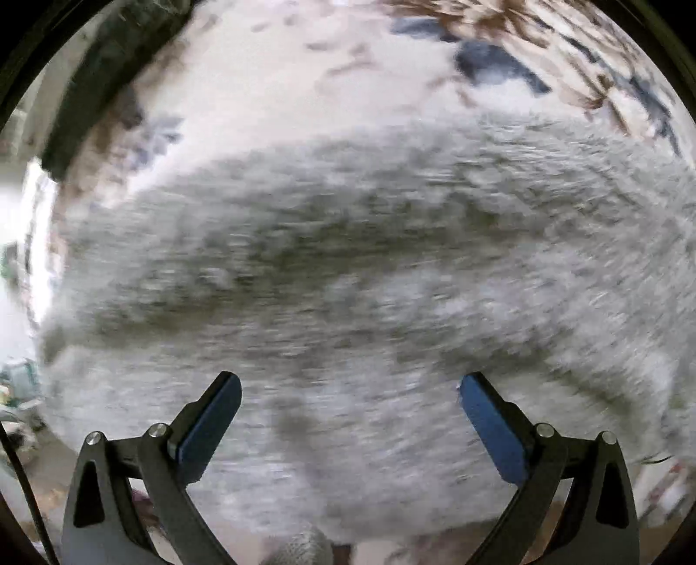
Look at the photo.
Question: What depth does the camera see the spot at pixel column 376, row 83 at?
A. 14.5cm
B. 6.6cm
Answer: A

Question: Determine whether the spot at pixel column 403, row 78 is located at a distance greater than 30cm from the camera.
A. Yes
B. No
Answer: B

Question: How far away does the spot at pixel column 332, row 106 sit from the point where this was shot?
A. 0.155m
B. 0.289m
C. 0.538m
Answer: A

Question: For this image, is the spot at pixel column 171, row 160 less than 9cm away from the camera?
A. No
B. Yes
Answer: A

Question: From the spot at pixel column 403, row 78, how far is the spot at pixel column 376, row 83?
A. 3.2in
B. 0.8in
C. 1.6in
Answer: B

